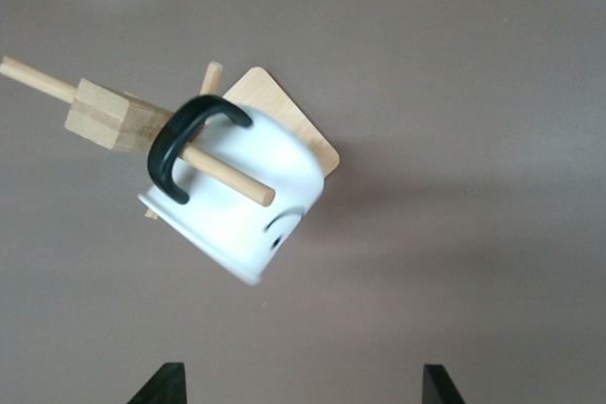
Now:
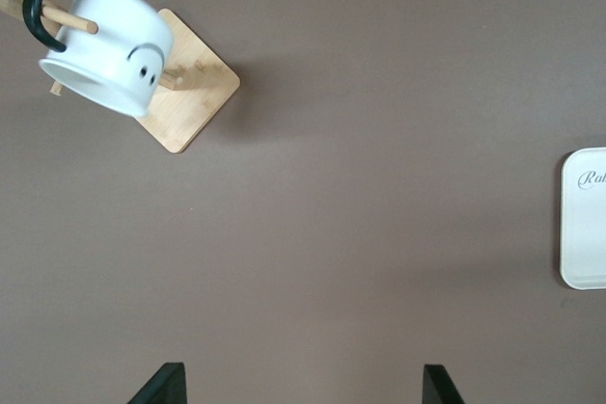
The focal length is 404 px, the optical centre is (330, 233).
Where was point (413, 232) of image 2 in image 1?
[527, 354]
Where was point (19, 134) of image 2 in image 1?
[62, 198]
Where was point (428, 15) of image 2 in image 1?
[577, 104]
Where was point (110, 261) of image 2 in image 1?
[158, 355]
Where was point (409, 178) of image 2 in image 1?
[530, 292]
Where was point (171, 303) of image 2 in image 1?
out of view
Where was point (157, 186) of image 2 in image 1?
[224, 274]
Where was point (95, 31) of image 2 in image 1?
[269, 203]
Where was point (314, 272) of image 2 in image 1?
[404, 390]
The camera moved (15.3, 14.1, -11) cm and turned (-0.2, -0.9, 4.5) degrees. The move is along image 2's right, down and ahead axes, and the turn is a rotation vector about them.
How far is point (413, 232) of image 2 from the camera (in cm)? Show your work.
In image 1: (527, 354)
Lens distortion: small
With the camera's turn undone = (527, 354) rotated by (0.2, 0.9, -4.5) degrees = (544, 337)
Shift in x = 544 - 413 = 131 px
Pixels from centre = 544 - 330 = 214 px
Depth = (focal length * move right - pixels from centre * move ahead) / shift = (404 * 15.3 - 214 * (-11)) / 131 = (6181.2 - (-2354)) / 131 = 8535.2 / 131 = 65.2 cm
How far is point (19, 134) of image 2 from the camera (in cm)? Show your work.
In image 1: (62, 198)
Lens distortion: small
With the camera's turn undone = (62, 198) rotated by (0.2, 0.9, -4.5) degrees = (69, 218)
Shift in y = 218 - 134 = 84 px
Pixels from centre = 218 - 233 = -15 px
Depth = (focal length * move down - pixels from centre * move ahead) / shift = (404 * 14.1 - (-15) * (-11)) / 84 = (5696.4 - 165) / 84 = 5531.4 / 84 = 65.8 cm
